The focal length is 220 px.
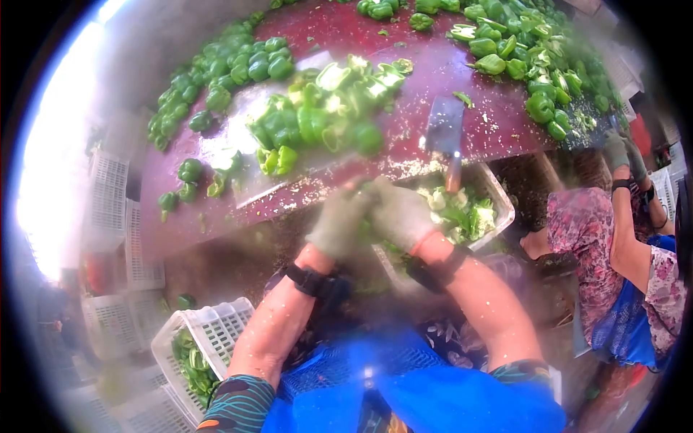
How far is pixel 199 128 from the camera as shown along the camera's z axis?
54.7 cm

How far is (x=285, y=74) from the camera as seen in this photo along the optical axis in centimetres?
52.9

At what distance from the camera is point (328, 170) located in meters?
0.507

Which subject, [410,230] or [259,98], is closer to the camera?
[410,230]

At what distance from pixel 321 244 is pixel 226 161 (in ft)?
1.394

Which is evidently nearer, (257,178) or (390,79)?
(390,79)

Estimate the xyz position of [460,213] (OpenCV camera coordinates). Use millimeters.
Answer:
(255, -42, 485)

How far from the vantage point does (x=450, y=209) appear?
0.486 metres

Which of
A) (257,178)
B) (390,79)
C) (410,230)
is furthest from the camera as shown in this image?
(257,178)

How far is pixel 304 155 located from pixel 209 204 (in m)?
0.325

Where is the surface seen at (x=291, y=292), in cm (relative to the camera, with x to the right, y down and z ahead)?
(-8.4, 8.3, 28.7)

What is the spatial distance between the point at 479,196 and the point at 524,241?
307 mm

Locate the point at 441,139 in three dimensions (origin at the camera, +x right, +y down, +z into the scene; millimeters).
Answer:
(204, -214, 457)

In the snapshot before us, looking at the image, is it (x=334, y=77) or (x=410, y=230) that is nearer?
(x=410, y=230)

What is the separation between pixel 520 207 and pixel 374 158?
605 millimetres

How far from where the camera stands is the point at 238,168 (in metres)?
0.535

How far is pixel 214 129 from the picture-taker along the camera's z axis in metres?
0.586

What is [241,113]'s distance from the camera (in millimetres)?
572

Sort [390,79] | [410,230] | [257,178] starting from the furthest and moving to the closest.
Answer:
1. [257,178]
2. [390,79]
3. [410,230]

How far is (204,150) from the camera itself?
58.3 cm

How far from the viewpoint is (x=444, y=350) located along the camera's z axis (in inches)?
12.54

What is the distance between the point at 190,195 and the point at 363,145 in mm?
539

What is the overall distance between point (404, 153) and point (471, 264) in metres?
0.309
